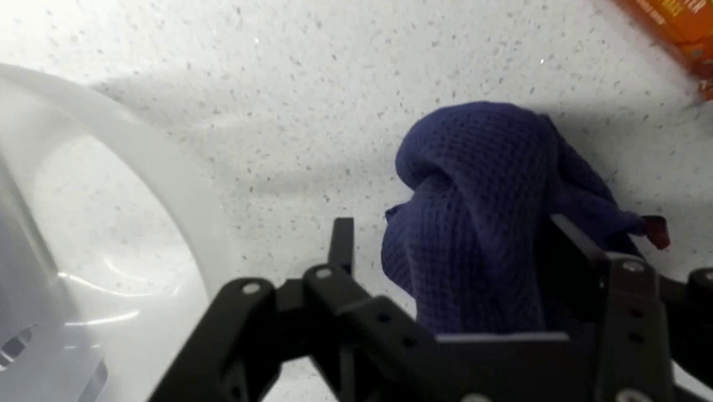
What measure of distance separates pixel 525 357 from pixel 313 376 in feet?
0.786

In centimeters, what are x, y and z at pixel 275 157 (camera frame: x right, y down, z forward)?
(-4.5, -2.4, 24.9)

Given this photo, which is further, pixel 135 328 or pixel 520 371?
pixel 135 328

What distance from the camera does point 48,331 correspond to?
0.959 ft

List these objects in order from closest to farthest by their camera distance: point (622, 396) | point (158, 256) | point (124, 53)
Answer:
point (622, 396), point (124, 53), point (158, 256)

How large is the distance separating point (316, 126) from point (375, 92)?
3.7cm

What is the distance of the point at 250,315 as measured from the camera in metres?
0.105

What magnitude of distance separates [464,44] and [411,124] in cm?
4.7

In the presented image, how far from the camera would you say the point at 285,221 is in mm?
263

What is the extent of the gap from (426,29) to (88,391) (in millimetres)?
304

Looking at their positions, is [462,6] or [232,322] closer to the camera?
[232,322]

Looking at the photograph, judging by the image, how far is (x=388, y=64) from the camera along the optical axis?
8.81 inches

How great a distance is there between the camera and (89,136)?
0.844 ft

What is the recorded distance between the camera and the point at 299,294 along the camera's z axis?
12.1 cm

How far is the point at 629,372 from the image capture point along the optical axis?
0.075m

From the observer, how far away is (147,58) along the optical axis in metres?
0.237

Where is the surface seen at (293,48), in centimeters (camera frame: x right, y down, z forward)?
(-3.2, -7.8, 22.6)

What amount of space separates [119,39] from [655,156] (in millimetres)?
286

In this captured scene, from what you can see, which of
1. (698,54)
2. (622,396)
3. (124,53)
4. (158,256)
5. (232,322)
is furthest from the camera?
(158,256)

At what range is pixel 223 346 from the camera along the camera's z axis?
0.094 metres

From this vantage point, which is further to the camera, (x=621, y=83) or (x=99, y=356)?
(x=99, y=356)

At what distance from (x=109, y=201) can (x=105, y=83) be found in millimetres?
71

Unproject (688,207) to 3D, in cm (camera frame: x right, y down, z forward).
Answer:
(17.7, 0.3, 23.2)
